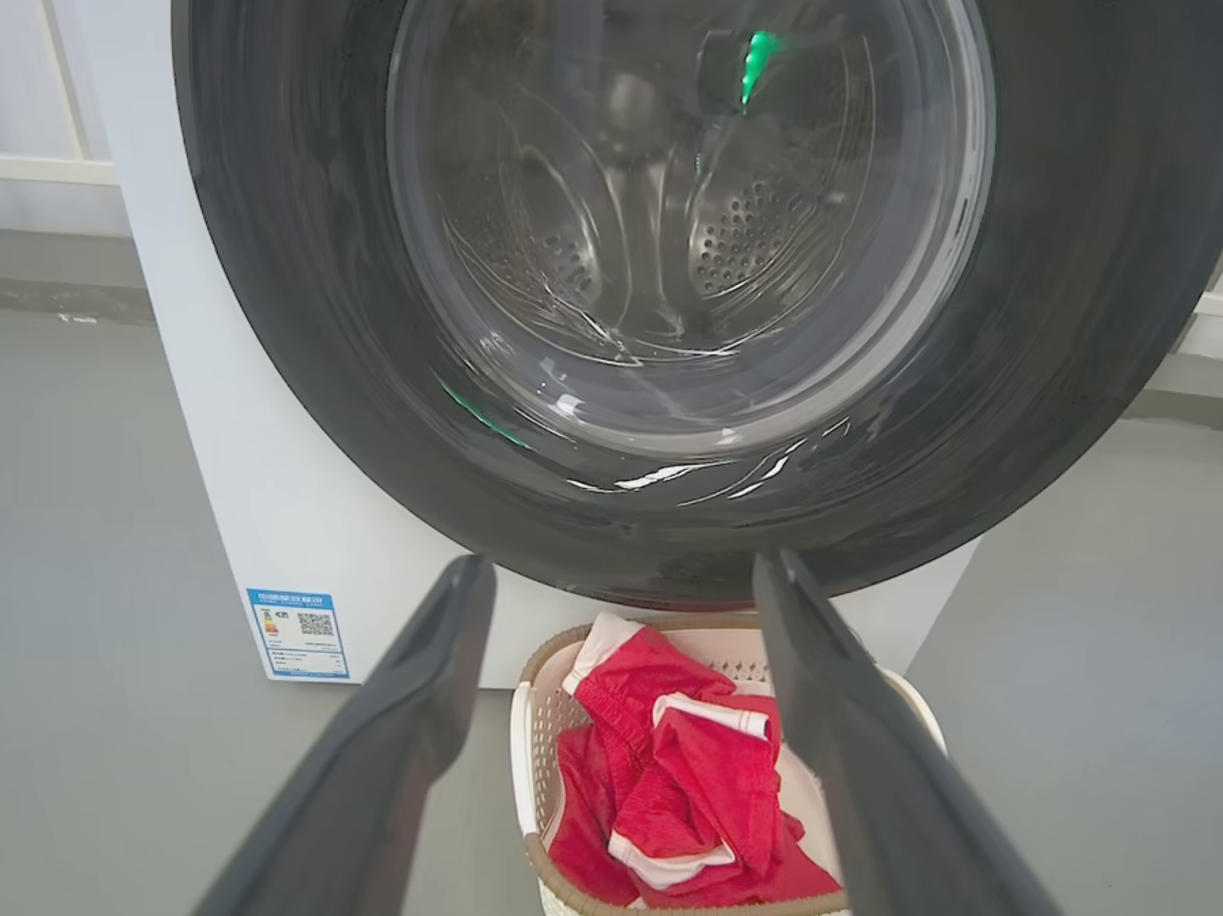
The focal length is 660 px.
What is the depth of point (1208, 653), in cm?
86.2
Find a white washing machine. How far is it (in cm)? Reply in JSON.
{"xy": [790, 333], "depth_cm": 45.0}
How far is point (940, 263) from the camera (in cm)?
39.5
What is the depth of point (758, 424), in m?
0.466
